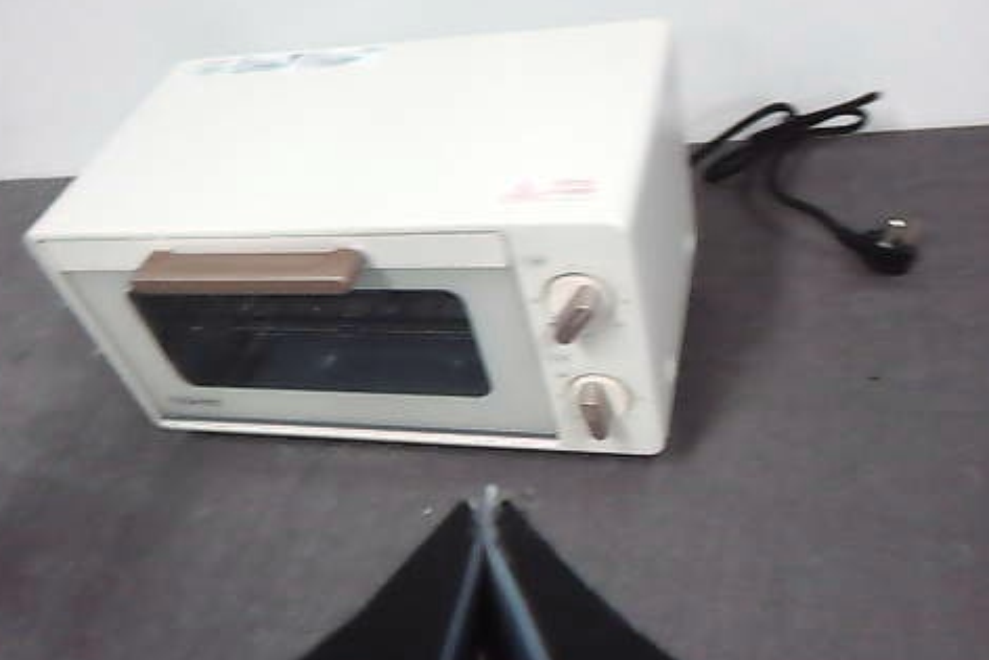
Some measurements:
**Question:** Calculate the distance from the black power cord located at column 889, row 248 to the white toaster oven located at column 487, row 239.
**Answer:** roughly 0.335 m

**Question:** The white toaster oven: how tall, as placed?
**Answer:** roughly 0.204 m

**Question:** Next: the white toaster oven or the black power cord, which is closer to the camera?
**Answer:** the white toaster oven

